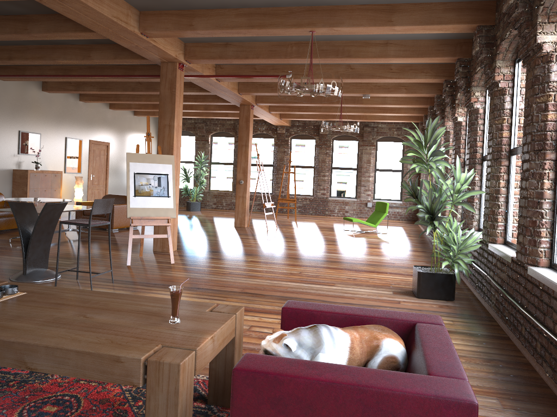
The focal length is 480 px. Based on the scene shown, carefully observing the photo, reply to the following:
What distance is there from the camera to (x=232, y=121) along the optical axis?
1716 centimetres

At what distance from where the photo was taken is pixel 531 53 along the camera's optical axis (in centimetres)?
408

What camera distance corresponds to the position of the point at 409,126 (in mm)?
15864

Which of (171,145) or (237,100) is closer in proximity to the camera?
(171,145)

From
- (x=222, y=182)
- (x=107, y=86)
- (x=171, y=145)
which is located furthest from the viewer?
(x=222, y=182)

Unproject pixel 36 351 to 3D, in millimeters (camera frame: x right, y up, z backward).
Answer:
(-1033, -705, -2058)

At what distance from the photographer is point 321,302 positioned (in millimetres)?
5109

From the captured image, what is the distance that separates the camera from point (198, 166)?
16.7 metres

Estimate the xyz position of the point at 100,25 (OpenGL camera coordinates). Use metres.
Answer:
(-2.20, 1.99, -5.96)

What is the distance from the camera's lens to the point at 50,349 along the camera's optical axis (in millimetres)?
2044

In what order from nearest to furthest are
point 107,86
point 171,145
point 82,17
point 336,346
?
1. point 336,346
2. point 82,17
3. point 171,145
4. point 107,86

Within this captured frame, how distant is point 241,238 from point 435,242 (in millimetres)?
5182

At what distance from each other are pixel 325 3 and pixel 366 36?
1.40 m

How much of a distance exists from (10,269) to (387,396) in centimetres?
577

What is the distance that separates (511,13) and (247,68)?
557 cm

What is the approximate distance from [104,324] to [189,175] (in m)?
14.7

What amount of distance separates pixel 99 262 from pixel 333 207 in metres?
10.7

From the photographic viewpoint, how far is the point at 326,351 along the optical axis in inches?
83.9

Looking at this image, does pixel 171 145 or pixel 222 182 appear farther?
pixel 222 182

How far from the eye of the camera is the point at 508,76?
5229 mm

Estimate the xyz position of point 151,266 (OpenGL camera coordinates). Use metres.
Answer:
(-1.74, -1.11, -6.60)

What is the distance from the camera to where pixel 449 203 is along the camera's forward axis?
5749mm

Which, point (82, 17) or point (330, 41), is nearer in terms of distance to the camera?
point (82, 17)
